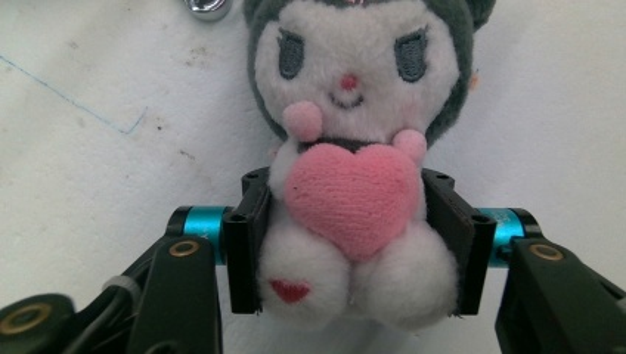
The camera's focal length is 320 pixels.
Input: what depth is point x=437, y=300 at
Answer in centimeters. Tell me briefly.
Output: The camera sees point x=437, y=300 at a depth of 6.1 centimeters.
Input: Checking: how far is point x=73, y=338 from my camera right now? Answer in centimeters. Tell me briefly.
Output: Point x=73, y=338 is at a depth of 5.3 centimeters.
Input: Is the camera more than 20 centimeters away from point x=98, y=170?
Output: No
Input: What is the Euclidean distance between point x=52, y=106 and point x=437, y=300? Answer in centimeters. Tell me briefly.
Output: As the crow flies, point x=52, y=106 to point x=437, y=300 is 15.2 centimeters.
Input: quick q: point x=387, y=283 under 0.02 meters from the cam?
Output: No
